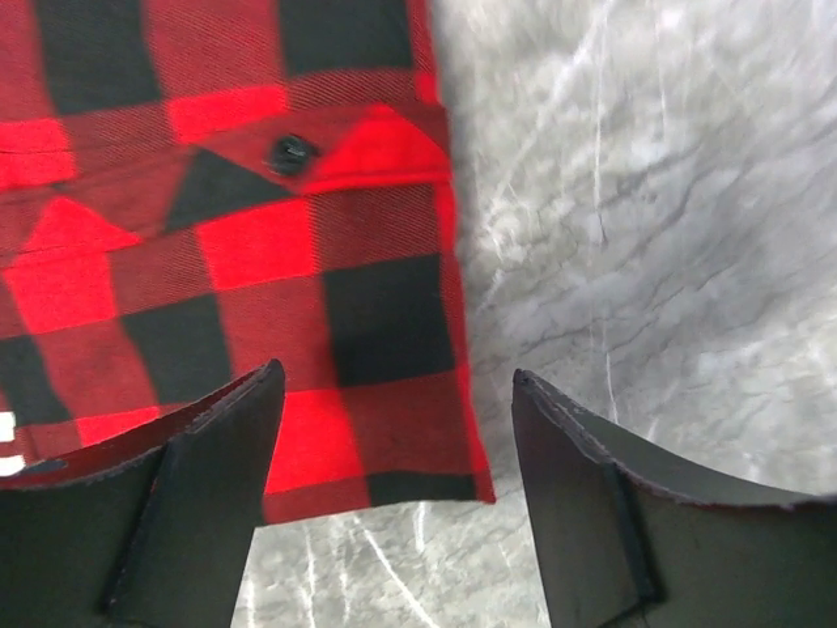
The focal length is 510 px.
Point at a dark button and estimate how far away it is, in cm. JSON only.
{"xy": [292, 153], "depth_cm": 15.3}
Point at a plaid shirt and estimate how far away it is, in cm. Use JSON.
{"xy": [228, 195], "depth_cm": 15.8}
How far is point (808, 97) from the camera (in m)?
0.165
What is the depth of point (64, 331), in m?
0.184
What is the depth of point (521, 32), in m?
0.172
